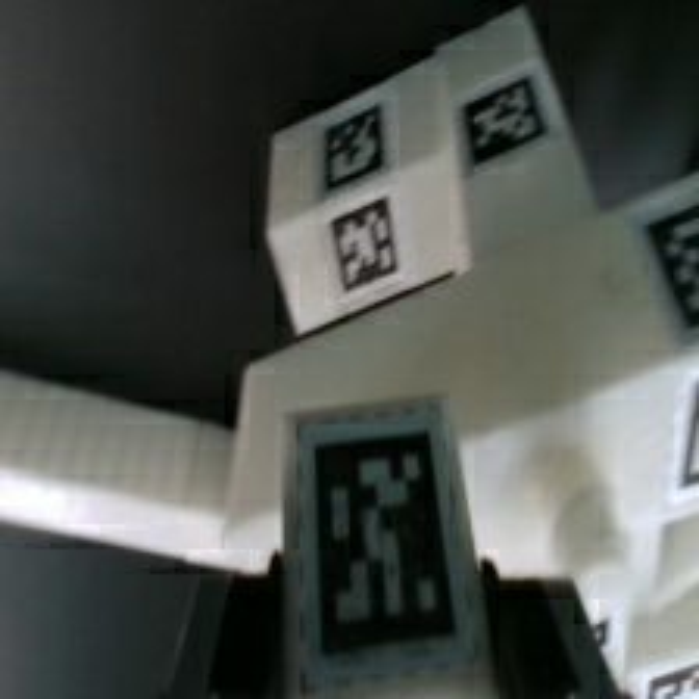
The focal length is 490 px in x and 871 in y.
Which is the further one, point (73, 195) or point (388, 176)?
point (73, 195)

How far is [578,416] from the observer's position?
0.319 ft

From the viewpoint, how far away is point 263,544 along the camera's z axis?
0.354ft

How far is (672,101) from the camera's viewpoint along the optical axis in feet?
0.59

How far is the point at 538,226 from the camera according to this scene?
0.12 meters

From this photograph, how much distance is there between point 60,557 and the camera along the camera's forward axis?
0.28 metres

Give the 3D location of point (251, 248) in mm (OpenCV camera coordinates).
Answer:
(-42, -22, 200)

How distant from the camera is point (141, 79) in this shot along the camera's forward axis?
174 millimetres

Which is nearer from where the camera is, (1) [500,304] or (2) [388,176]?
(1) [500,304]

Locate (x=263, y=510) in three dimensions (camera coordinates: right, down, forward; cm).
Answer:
(-2.0, 2.0, 10.6)

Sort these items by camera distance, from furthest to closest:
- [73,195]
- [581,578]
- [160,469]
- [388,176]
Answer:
1. [160,469]
2. [73,195]
3. [388,176]
4. [581,578]

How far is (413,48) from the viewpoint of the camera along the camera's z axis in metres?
0.17

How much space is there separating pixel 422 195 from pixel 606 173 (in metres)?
0.08

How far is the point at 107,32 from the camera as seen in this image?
168 millimetres

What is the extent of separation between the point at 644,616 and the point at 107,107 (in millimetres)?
196

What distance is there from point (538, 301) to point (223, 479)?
0.16 m

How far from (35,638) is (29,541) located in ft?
0.19

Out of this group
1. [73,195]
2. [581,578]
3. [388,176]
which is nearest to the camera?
[581,578]

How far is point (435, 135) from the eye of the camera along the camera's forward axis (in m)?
0.15

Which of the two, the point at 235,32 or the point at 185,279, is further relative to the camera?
the point at 185,279

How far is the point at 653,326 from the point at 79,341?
215 mm

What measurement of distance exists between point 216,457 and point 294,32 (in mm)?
116

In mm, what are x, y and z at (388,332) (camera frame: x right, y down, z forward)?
(8, -2, 118)
